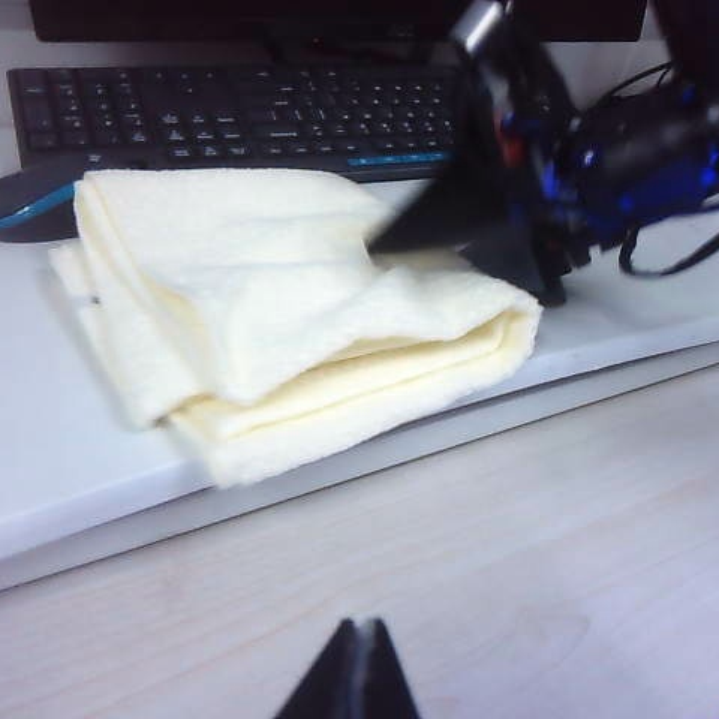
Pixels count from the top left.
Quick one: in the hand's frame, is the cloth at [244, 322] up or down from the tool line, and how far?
Shift 3.6cm down.
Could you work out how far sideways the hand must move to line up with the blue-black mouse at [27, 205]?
Maybe 21.1cm to the left.
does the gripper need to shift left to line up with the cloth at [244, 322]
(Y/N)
Y
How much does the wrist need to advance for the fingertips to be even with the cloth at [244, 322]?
It's 17.4cm.
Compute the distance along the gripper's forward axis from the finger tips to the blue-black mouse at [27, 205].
Around 29.5cm forward.
